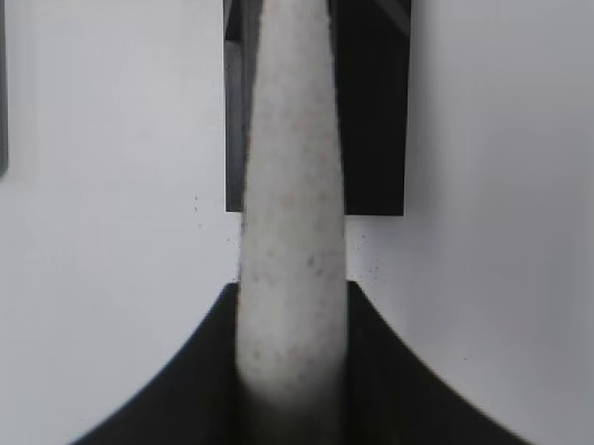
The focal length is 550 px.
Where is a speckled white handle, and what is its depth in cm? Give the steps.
Position in the image: (291, 332)
Edges: (244, 230), (343, 232)
Apparent size = √((343 − 244)² + (232 − 230)²) = 99 px
Real size ≈ 1.7 cm
Distance = focal length × real size / apparent size = 550 × 1.7 / 99 = 9.4 cm
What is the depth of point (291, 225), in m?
0.090
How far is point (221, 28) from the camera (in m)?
0.238
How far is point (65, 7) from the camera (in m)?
0.242
